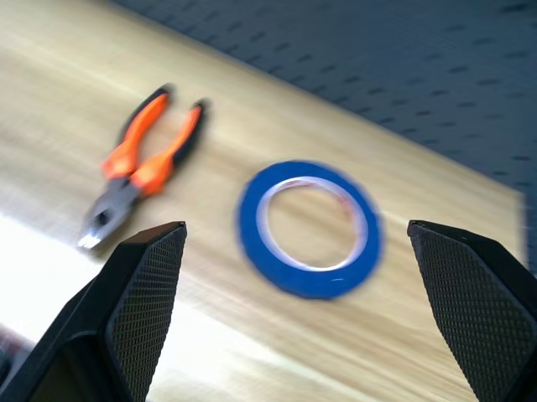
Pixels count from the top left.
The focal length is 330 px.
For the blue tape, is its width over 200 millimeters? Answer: Nope
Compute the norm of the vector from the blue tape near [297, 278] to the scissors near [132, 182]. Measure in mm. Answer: 135 millimeters
